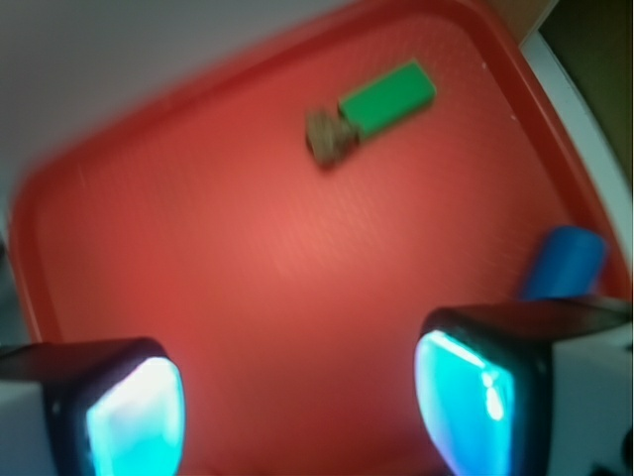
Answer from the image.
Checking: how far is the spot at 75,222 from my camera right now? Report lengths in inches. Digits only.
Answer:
9.8
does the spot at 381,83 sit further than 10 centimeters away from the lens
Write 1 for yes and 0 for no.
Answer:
1
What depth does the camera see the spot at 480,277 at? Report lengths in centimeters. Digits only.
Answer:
21.1
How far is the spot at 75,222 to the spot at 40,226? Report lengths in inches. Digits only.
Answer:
1.4
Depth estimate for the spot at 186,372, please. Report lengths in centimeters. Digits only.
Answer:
22.8
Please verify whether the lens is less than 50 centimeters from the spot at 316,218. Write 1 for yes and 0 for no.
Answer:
1
